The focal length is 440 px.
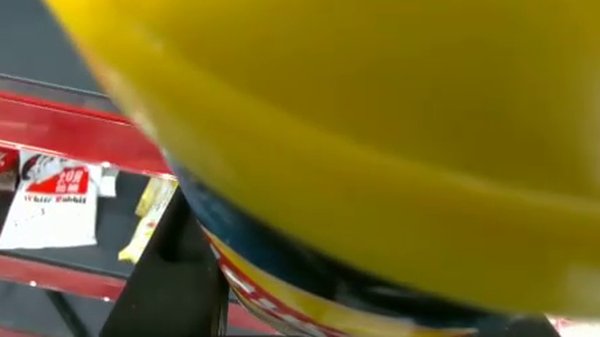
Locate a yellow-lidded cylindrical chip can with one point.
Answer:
(378, 80)

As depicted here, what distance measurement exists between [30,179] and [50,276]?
0.142m

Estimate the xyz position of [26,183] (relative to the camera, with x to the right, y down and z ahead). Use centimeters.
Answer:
(-39.8, 2.3, 60.7)

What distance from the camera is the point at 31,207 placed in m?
0.603

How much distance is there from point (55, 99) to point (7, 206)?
0.457 meters

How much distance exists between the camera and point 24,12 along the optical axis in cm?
28.9

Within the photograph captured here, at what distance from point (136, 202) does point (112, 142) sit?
1.364 ft

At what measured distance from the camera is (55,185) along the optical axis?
61.3 cm

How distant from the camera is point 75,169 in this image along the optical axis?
62.7 cm

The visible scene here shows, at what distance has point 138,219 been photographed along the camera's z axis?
0.646 metres

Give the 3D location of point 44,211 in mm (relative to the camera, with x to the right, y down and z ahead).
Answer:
(-366, 63, 604)

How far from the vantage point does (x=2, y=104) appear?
259 mm

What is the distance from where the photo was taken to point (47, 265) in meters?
0.600

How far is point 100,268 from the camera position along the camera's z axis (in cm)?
60.6
